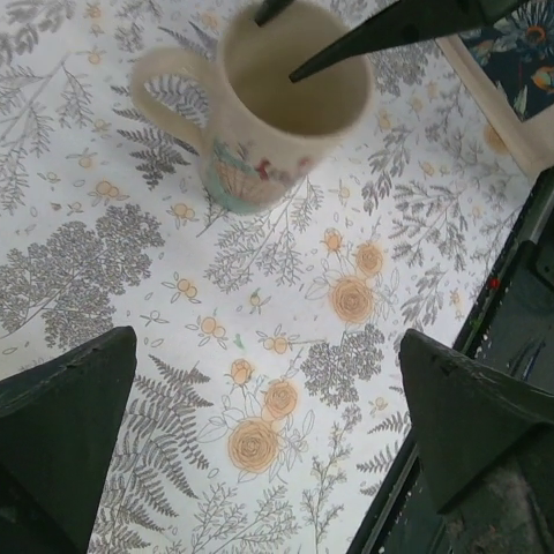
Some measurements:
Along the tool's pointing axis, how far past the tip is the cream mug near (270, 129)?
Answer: roughly 13.1 centimeters
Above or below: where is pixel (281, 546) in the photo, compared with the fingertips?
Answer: below
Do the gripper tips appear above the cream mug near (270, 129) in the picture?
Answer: no
